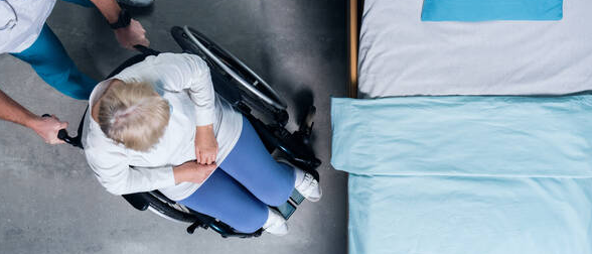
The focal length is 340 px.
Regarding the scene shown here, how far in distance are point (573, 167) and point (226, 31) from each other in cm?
179

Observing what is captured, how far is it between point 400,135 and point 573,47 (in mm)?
780

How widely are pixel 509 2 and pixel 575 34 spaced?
0.31 metres

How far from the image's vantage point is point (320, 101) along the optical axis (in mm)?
1951

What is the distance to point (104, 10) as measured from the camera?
1426mm

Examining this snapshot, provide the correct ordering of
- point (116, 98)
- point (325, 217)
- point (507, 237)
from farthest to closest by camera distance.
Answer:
point (325, 217), point (507, 237), point (116, 98)

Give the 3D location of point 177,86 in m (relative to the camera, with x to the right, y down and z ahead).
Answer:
(-0.38, -0.13, 1.11)

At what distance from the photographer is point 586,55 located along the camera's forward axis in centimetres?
134

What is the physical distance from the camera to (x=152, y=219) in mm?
1984

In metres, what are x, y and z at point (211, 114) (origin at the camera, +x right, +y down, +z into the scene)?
(-0.29, -0.04, 1.19)

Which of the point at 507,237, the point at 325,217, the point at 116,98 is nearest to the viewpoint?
the point at 116,98

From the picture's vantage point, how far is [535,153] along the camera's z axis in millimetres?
1290

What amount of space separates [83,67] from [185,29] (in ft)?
2.98

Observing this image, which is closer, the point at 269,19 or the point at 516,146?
the point at 516,146

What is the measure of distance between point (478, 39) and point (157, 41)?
1.68 metres

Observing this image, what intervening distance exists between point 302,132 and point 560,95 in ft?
3.72

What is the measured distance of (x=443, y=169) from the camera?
4.31 feet

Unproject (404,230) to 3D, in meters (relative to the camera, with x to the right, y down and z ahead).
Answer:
(0.43, 0.41, 1.32)

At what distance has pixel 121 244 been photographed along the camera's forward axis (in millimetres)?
1985

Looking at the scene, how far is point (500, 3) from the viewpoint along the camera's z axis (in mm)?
1308

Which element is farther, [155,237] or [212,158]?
[155,237]

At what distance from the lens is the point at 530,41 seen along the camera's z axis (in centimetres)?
134

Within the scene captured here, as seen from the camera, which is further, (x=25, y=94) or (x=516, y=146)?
(x=25, y=94)
